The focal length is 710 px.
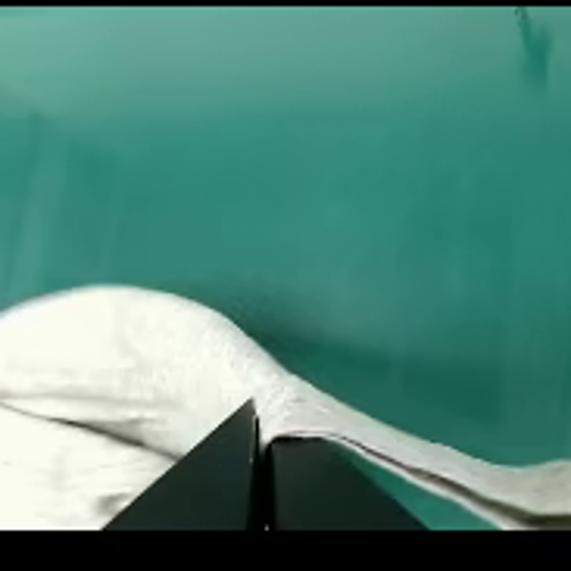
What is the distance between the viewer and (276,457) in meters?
0.134

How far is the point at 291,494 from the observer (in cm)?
11.7

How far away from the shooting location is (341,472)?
0.123 meters

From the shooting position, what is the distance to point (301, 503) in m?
0.113

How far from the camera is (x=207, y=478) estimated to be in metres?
0.120

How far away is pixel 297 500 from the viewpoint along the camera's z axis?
0.114 meters

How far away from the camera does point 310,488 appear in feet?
0.386

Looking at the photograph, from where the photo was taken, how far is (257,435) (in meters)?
0.144

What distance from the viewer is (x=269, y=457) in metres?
0.140
